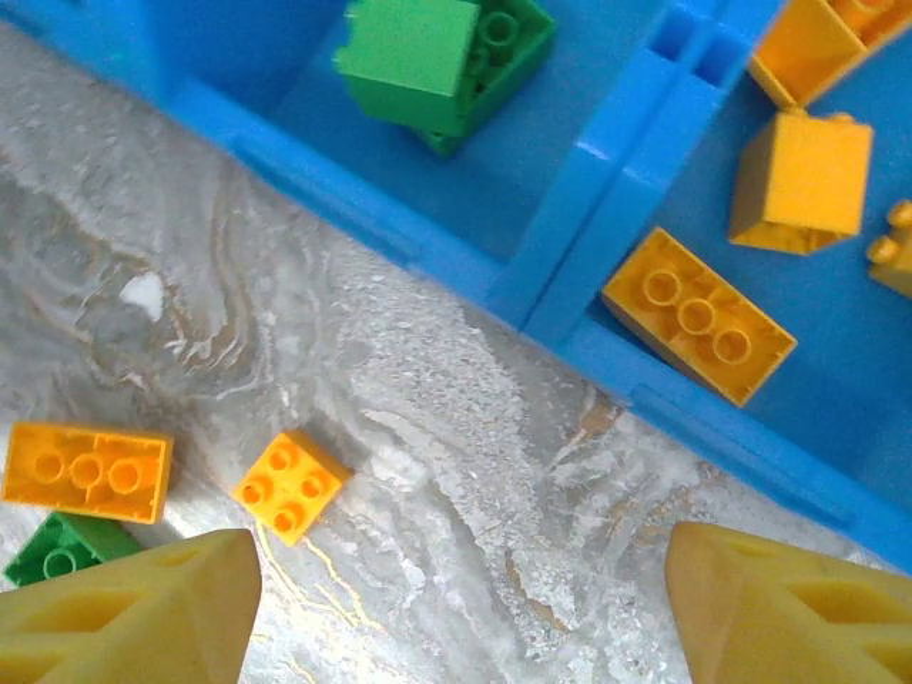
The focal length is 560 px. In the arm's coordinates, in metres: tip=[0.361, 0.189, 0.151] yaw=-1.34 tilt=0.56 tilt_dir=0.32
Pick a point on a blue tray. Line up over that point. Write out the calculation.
Blue tray: at (613, 178)
Spot straight below the gripper: (482, 469)
Error right in the picture ≈ 0.034 m
Error up in the picture ≈ 0.073 m
Picture right, in the arm's axes = (cos(yaw), sin(yaw)) = (cos(-1.34), sin(-1.34)) = (0.229, -0.973)
Picture up, in the arm's axes = (-sin(yaw), cos(yaw)) = (0.973, 0.229)
Move = error right * picture right + error up * picture up = 0.034 * (0.229, -0.973) + 0.073 * (0.973, 0.229) = (0.079, -0.016) m
Target = tip + move = (0.361, 0.189) + (0.079, -0.016) = (0.440, 0.173) m
Length of the move = sqrt(0.079^2 + (-0.016)^2) = 0.081 m
Lined up already (within 0.02 m)? 0.081 >= 0.02, so no
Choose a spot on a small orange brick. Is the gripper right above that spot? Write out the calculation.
Small orange brick: at (291, 485)
Spot straight below the gripper: (482, 469)
Error right in the picture ≈ -0.072 m
Error up in the picture ≈ -0.002 m
Picture right, in the arm's axes = (cos(yaw), sin(yaw)) = (cos(-1.34), sin(-1.34)) = (0.229, -0.973)
Picture up, in the arm's axes = (-sin(yaw), cos(yaw)) = (0.973, 0.229)
Move = error right * picture right + error up * picture up = -0.072 * (0.229, -0.973) + (-0.002) * (0.973, 0.229) = (-0.018, 0.070) m
Target = tip + move = (0.361, 0.189) + (-0.018, 0.070) = (0.343, 0.259) m
Length of the move = sqrt((-0.018)^2 + 0.070^2) = 0.072 m
Lined up (within 0.02 m)? 0.072 >= 0.02, so no
